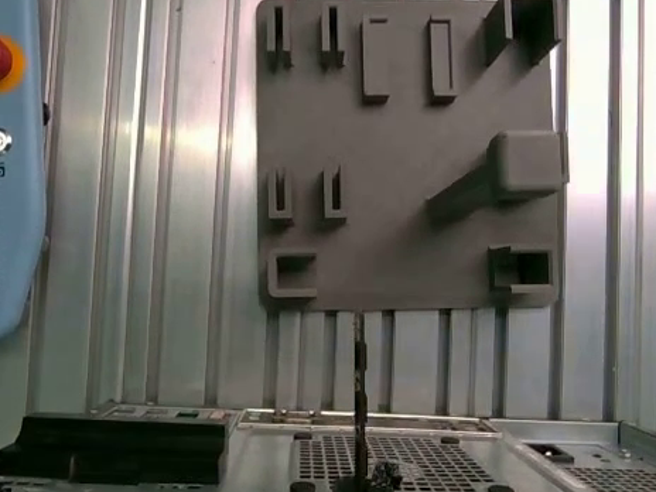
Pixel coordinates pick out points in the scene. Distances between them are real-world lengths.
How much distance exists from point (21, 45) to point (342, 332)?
276 millimetres

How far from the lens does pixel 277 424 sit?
321mm

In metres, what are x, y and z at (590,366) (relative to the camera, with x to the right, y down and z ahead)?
(0.183, 0.084, 0.385)

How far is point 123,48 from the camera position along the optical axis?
1.278 feet

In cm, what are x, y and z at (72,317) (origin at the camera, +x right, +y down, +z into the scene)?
(-17.1, 4.8, 37.2)

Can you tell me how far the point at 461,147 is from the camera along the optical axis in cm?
39.0

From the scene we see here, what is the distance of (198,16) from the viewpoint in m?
0.394

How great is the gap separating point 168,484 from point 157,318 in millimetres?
170

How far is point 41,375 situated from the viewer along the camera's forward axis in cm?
36.8

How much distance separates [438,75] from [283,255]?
0.164 m

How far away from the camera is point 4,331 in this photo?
0.341 meters

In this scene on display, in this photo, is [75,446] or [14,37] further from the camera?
[14,37]

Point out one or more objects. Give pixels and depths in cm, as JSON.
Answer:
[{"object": "tray", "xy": [413, 150], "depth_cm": 38.8}]

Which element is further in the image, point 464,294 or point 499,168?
point 464,294

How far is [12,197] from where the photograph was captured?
344 millimetres

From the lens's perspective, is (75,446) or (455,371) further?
(455,371)

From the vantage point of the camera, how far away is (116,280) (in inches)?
14.78

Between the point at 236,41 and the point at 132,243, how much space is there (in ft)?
0.517
